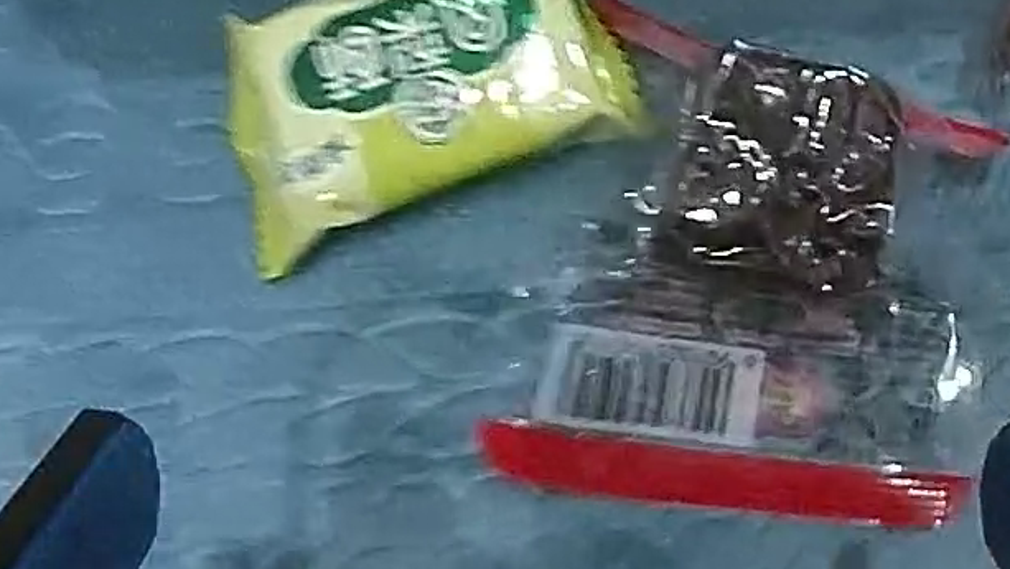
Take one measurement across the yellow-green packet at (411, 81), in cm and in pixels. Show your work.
True size ≈ 6.8 cm
Opposite edges: (238, 154), (587, 7)
Size in the image = √((587 − 238)² + (154 − 7)²) = 379 px
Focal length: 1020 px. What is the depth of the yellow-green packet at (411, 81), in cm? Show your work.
Depth = focal length × true size ÷ size in the image = 1020 × 6.8 ÷ 379 = 18.3 cm
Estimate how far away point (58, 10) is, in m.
0.195
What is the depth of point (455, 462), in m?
0.169
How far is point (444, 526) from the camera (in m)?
0.166
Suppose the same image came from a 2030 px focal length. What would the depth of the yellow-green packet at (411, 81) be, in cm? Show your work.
Depth = focal length × true size ÷ size in the image = 2030 × 6.8 ÷ 379 = 36.4 cm
